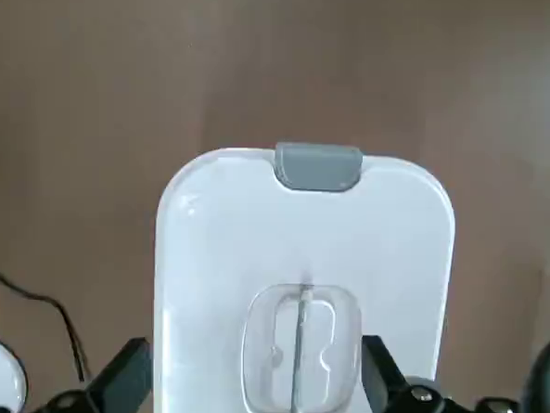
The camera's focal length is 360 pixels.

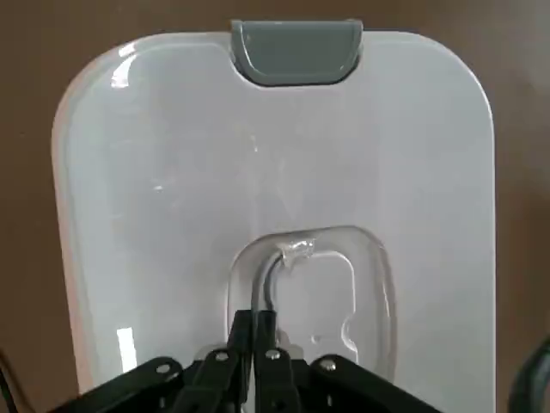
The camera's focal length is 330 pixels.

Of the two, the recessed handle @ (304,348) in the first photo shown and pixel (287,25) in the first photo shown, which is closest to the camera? The recessed handle @ (304,348) in the first photo shown
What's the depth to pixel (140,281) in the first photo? 42.8 centimetres
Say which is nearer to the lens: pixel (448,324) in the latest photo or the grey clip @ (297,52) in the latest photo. The grey clip @ (297,52) in the latest photo
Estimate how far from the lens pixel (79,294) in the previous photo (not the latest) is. 42.5 centimetres
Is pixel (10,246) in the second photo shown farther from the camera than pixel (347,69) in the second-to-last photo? No
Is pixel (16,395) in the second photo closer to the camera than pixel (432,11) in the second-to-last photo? Yes
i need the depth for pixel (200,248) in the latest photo 17.5 centimetres
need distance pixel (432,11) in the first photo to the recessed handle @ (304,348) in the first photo 38.4 centimetres
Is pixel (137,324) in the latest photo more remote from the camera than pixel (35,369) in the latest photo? No
